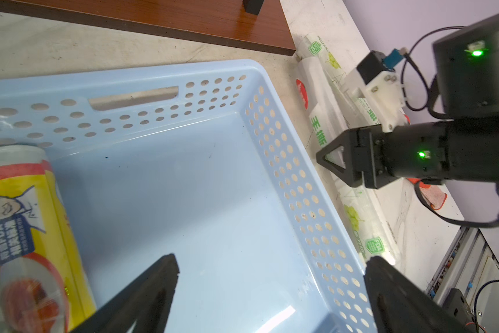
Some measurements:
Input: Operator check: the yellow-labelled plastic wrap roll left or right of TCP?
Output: Left
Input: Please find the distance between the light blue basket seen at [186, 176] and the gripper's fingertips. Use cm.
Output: 16.9 cm
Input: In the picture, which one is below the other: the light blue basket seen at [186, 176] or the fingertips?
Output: The fingertips
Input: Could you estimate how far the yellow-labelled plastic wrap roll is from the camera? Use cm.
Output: 12.9 cm
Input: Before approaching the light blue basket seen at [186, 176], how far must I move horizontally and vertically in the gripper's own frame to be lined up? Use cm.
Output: 10.2 cm left; 3.4 cm down
